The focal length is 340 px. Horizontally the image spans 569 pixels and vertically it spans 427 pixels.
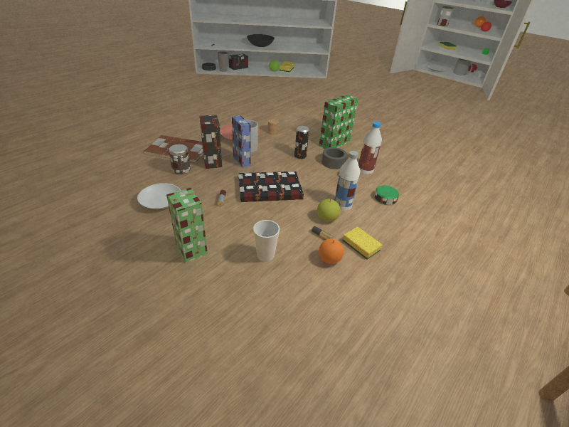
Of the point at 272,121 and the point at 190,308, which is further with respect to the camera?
the point at 272,121

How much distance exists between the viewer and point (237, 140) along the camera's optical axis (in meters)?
1.360

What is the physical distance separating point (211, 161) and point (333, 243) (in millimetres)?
639

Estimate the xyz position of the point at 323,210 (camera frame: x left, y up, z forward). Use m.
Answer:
(-0.127, 0.010, 1.123)

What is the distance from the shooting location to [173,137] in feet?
5.014

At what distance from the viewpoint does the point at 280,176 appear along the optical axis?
1320 millimetres

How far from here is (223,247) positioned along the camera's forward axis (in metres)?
1.042

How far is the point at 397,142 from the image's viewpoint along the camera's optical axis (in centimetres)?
165.2

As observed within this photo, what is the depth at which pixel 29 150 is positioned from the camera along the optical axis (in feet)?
4.591

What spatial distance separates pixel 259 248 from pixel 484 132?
149.8 cm

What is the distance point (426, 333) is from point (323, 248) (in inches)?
13.28

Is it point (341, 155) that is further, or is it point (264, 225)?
point (341, 155)

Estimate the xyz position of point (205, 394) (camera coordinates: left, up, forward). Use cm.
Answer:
(16.5, -37.6, 71.2)

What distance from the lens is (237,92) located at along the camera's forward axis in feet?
6.677

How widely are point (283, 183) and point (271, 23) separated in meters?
1.331

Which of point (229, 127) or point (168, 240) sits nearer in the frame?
point (168, 240)

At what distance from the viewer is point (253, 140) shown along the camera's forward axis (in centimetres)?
146.6
